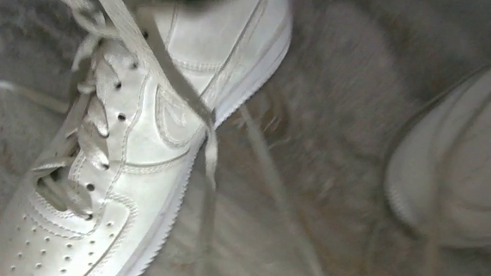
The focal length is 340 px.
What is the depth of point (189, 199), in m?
0.24
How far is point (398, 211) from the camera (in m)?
0.21
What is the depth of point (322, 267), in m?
0.22
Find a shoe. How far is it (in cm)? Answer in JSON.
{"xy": [470, 130], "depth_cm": 17.1}
